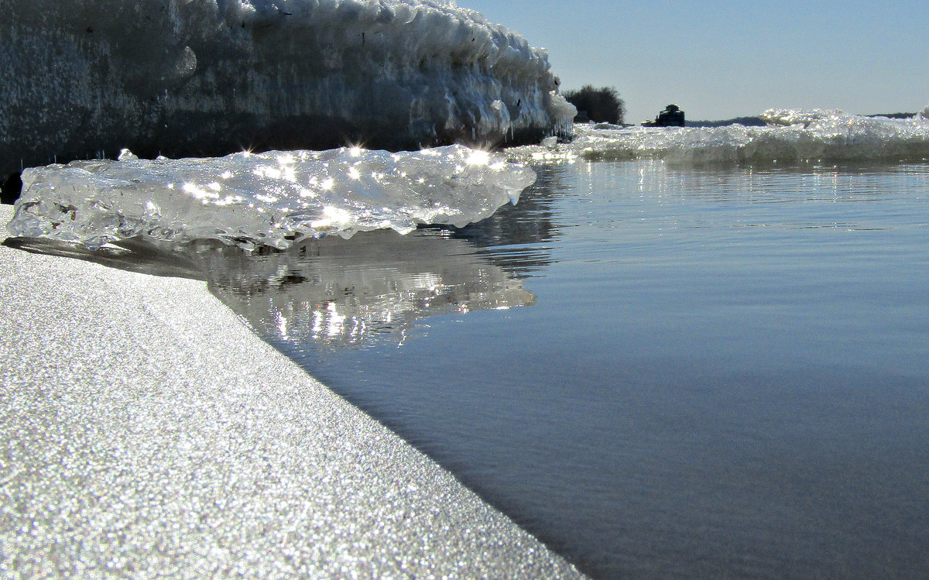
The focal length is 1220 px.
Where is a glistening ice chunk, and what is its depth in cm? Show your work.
Position in the image: (264, 193)
Edges: (18, 204), (531, 182)
Apparent size = √((531 − 18)² + (204 − 182)²) = 513 px
True size ≈ 75.0 cm
Distance from the camera = focal length × true size / apparent size = 1220 × 75.0 / 513 = 178.4 cm
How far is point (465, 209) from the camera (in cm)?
187.4
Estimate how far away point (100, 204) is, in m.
1.605
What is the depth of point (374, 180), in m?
1.939
